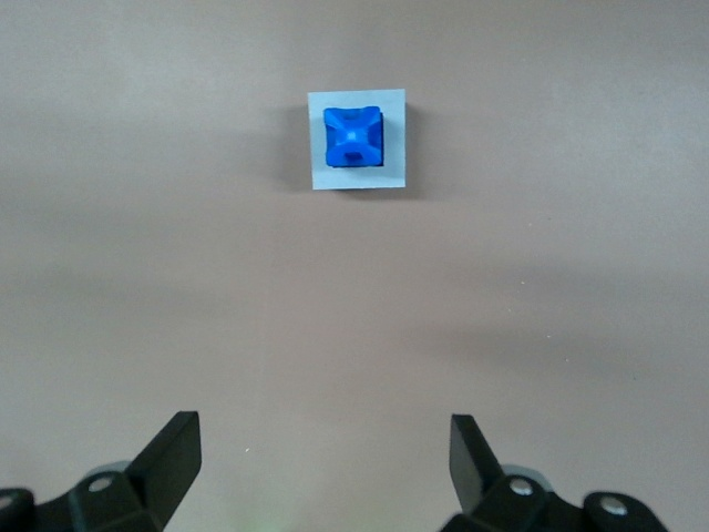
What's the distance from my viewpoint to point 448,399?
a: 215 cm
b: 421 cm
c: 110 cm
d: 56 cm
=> d
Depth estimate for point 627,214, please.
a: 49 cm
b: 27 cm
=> a
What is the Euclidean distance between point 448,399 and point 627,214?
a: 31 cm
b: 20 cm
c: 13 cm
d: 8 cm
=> a
